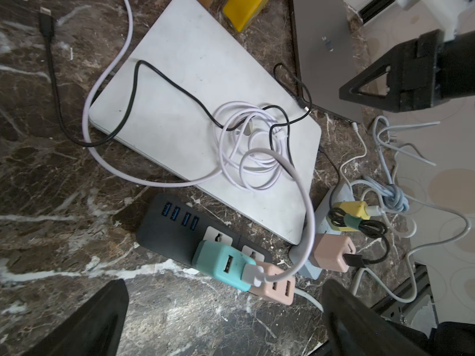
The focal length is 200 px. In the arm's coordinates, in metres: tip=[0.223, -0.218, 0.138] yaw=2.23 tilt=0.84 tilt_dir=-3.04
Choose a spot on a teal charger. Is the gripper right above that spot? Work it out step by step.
Teal charger: at (222, 265)
Going straight down, the gripper lands at: (157, 256)
Gap right in the picture ≈ 0.033 m
Gap up in the picture ≈ 0.000 m
Picture right, in the arm's axes = (cos(yaw), sin(yaw)) = (cos(2.23), sin(2.23)) = (-0.612, 0.790)
Picture up, in the arm's axes = (-sin(yaw), cos(yaw)) = (-0.790, -0.612)
Move = gap right × picture right + gap up × picture up = 0.033 × (-0.612, 0.790) + 0.000 × (-0.790, -0.612) = (-0.020, 0.026) m
Goal = tip + move = (0.223, -0.218) + (-0.020, 0.026) = (0.203, -0.192) m
Length of the move = √((-0.020)² + 0.026²) = 0.033 m
Lined up (within 0.02 m)? 0.033 ≥ 0.02, so no
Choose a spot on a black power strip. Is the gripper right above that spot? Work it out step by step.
Black power strip: at (170, 228)
Going straight down, the gripper lands at: (157, 256)
Gap right in the picture ≈ 0.004 m
Gap up in the picture ≈ 0.026 m
Picture right, in the arm's axes = (cos(yaw), sin(yaw)) = (cos(2.23), sin(2.23)) = (-0.612, 0.790)
Picture up, in the arm's axes = (-sin(yaw), cos(yaw)) = (-0.790, -0.612)
Move = gap right × picture right + gap up × picture up = 0.004 × (-0.612, 0.790) + 0.026 × (-0.790, -0.612) = (-0.023, -0.013) m
Goal = tip + move = (0.223, -0.218) + (-0.023, -0.013) = (0.200, -0.231) m
Length of the move = √((-0.023)² + (-0.013)²) = 0.026 m
Lined up (within 0.02 m)? 0.026 ≥ 0.02, so no
